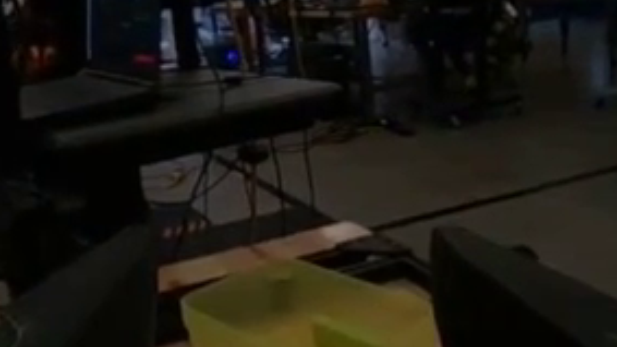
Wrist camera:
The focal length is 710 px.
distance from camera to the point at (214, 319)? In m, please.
0.57
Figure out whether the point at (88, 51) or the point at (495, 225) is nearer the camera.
point at (88, 51)
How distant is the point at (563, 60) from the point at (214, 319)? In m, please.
5.03
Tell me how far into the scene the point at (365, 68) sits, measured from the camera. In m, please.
5.07
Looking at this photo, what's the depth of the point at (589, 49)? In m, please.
5.07
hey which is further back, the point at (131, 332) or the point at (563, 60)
point at (563, 60)
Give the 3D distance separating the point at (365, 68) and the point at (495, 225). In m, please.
2.17
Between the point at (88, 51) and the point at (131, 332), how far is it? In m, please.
1.26
